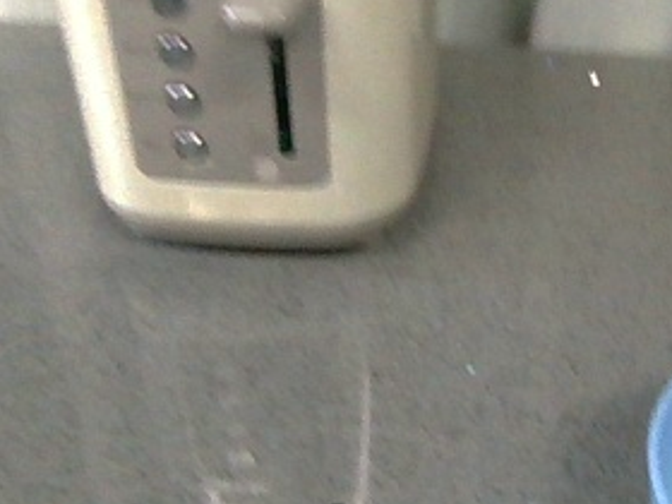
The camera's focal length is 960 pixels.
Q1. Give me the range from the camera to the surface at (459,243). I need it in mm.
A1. Around 516 millimeters

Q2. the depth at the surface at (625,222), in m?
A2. Around 0.534 meters

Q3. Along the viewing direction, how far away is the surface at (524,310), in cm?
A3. Around 45.8 centimeters

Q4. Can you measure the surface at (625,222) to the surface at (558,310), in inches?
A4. Around 4.2 inches

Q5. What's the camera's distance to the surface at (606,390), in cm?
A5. Around 40.5 centimeters

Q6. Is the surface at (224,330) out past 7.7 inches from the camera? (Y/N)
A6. Y

